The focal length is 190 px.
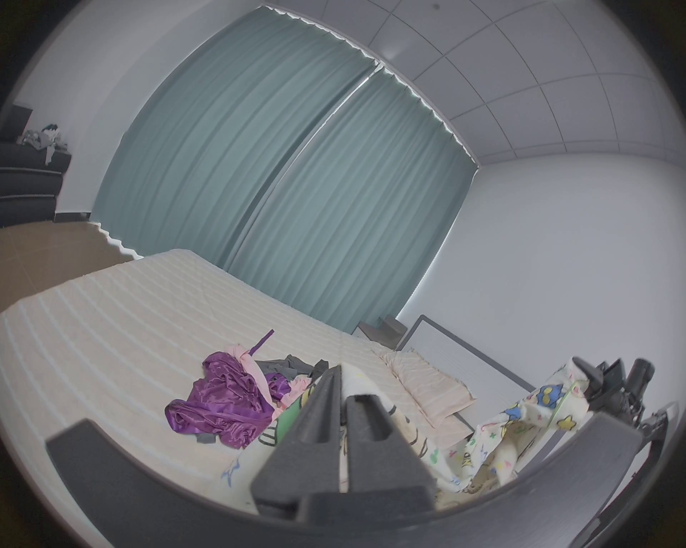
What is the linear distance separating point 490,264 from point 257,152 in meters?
2.126

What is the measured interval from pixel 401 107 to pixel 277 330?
2.273 metres

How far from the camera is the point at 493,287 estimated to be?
47.22 inches

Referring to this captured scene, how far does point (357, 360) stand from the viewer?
1.067 metres

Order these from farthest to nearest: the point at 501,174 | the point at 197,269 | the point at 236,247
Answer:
the point at 501,174, the point at 236,247, the point at 197,269

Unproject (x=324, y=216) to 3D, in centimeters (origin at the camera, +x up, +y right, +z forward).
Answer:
(48.4, -14.9, 150.4)

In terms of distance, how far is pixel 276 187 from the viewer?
1.330 meters

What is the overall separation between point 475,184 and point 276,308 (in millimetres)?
2578

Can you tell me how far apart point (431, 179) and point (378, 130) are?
29.19 inches

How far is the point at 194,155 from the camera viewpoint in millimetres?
1066

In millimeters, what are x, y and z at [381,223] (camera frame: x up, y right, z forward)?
(474, 367, 1672)

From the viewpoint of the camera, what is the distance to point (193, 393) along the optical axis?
295 mm

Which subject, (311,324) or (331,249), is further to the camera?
(331,249)

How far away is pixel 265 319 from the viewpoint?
90.8 centimetres

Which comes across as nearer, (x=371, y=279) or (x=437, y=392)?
(x=437, y=392)

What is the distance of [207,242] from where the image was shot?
1.263 meters

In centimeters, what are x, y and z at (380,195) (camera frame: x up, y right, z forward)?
(72.5, 35.1, 160.2)

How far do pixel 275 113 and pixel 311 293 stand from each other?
1.586 m

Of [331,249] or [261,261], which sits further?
[331,249]

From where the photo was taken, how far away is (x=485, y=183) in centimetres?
171.6

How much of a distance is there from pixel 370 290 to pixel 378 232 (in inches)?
22.63

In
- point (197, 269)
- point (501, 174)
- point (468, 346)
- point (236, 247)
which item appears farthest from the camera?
point (501, 174)

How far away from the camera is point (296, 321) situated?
3.708 feet
